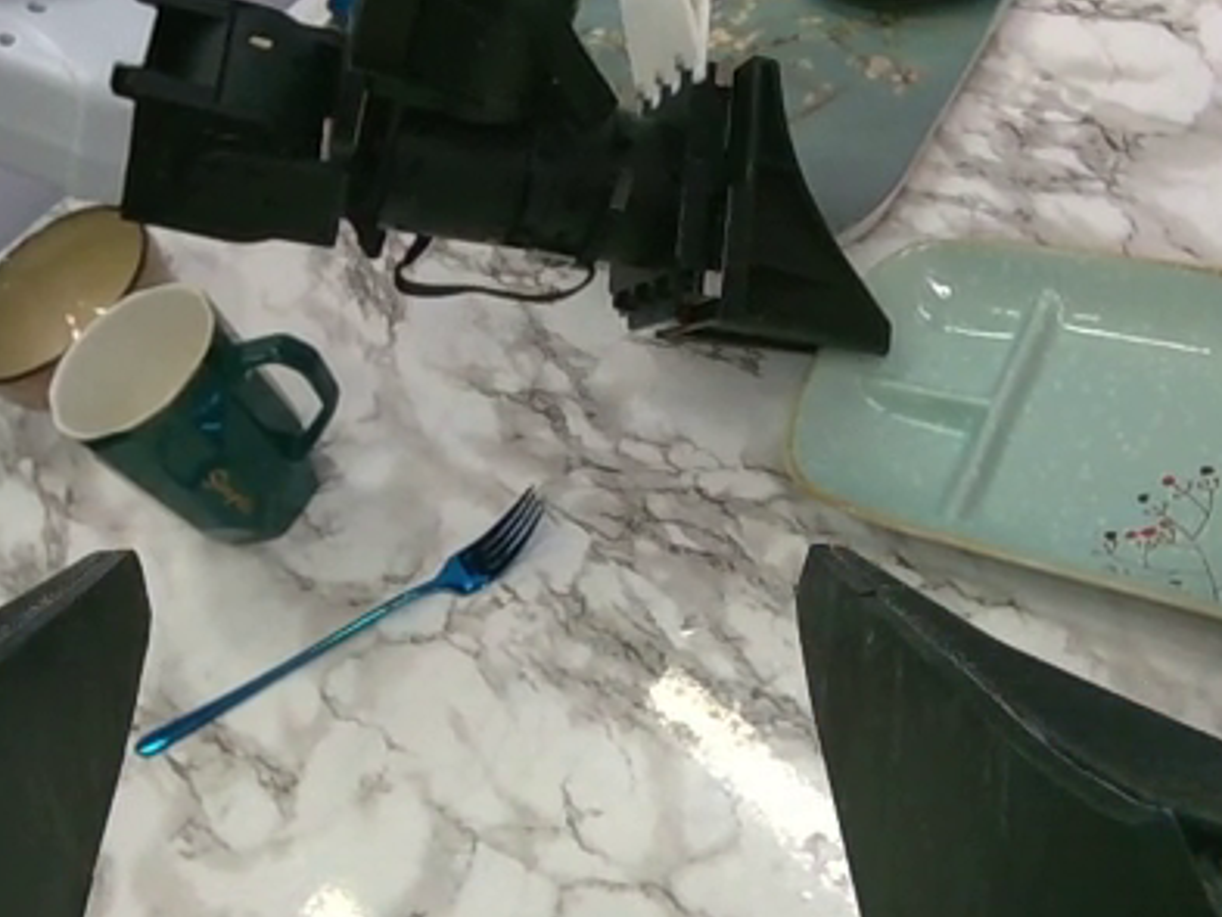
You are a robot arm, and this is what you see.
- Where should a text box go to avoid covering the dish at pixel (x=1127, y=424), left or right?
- Left
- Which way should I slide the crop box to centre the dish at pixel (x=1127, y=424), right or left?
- Right
